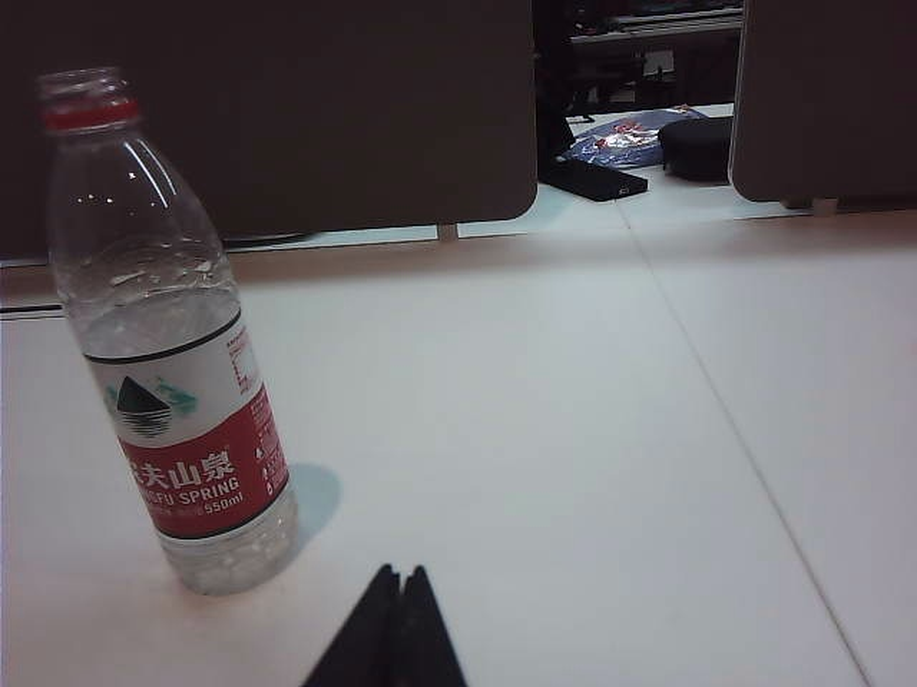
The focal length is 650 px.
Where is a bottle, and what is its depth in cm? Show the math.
Location: (165, 335)
Edges: (68, 74), (254, 585)
Span in the image = √((254 - 68)² + (585 - 74)²) = 544 px
True span ≈ 22.4 cm
Depth = focal length · true span / span in the image = 650 · 22.4 / 544 = 26.8 cm
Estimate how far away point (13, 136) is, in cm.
68.1
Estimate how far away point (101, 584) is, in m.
0.317
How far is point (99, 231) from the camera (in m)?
0.227
